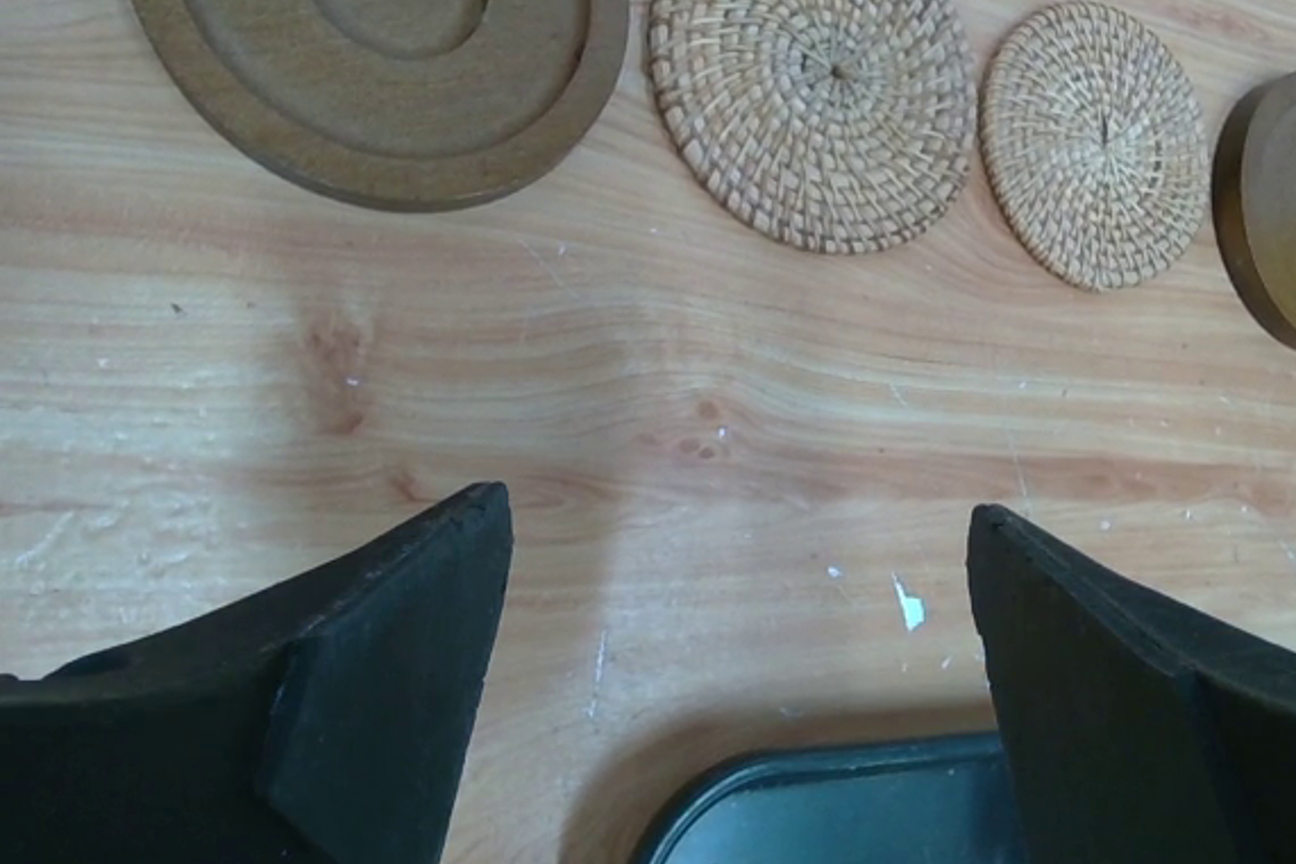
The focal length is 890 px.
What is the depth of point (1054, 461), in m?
0.284
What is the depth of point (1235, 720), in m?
0.068
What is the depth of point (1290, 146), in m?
0.330
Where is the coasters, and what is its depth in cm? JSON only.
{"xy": [375, 14], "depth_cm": 20.4}
